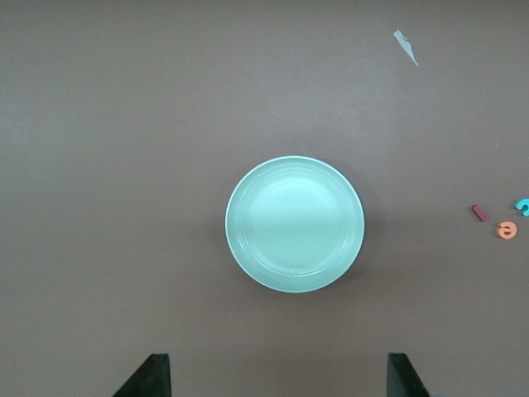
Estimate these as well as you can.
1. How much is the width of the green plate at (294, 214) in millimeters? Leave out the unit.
196
